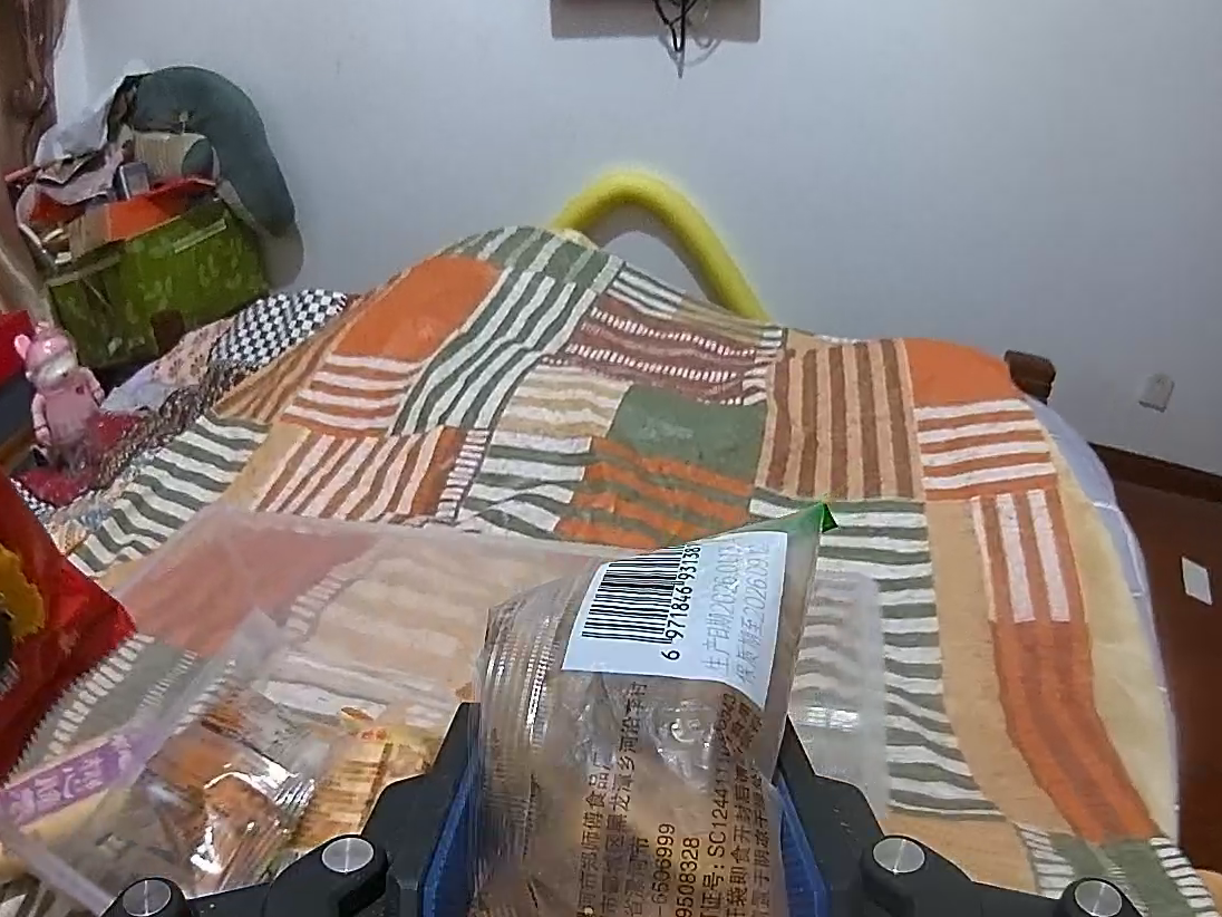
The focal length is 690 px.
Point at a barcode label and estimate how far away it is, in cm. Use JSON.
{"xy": [694, 611], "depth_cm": 10.0}
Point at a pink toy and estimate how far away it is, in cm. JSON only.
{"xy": [68, 395], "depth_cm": 78.3}
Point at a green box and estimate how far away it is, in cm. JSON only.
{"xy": [199, 264], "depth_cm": 127.3}
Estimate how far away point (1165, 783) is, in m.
0.275
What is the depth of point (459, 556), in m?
0.382
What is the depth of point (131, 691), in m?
0.260
